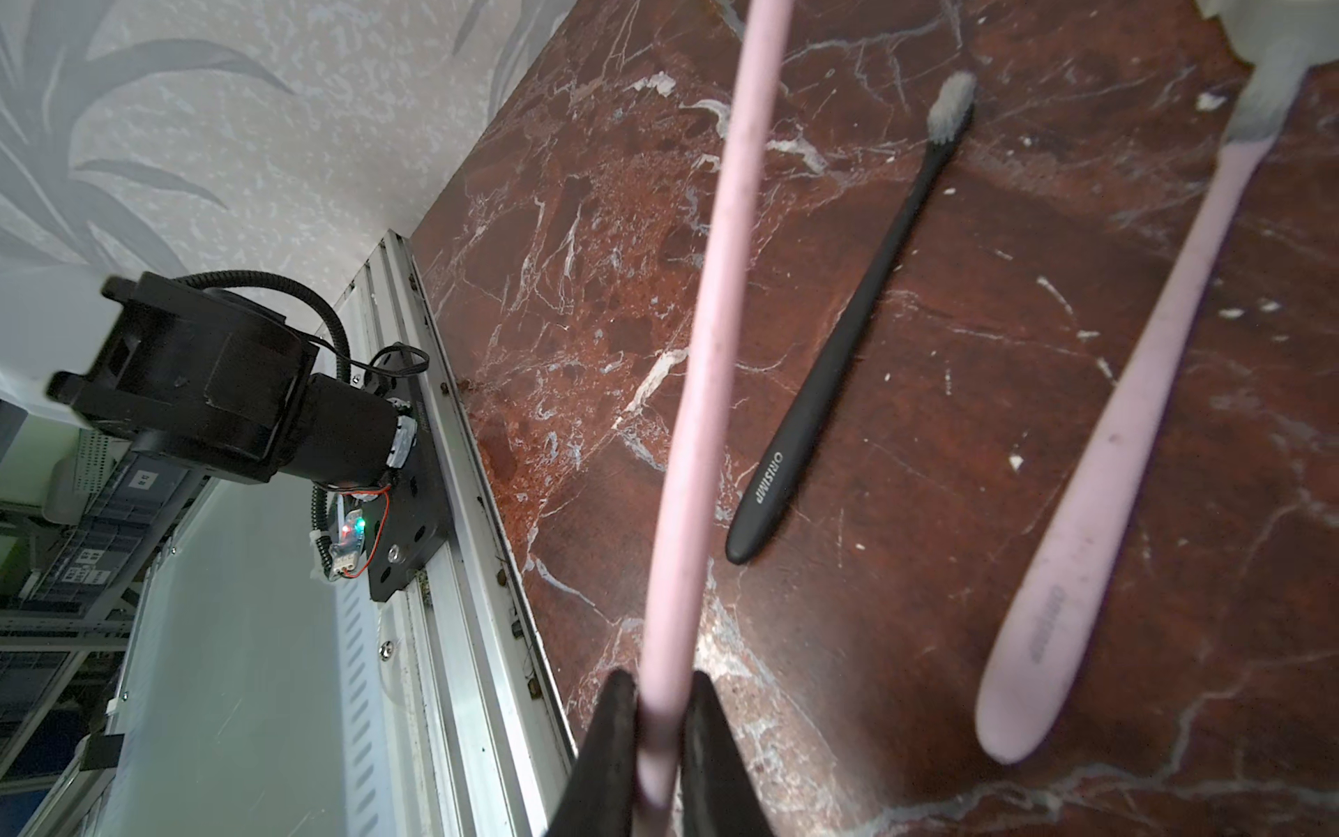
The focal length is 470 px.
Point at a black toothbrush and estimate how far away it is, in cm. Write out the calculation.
Pixel: (774, 483)
Opposite edges: (735, 562), (972, 75)
Apparent span = sqrt((972 - 735)^2 + (562 - 75)^2) = 542 px
Real span ≈ 18.3 cm
Distance from the camera = focal length * real span / apparent span = 470 * 18.3 / 542 = 15.9 cm
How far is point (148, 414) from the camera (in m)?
0.211
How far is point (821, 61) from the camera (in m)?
0.234
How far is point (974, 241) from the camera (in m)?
0.163
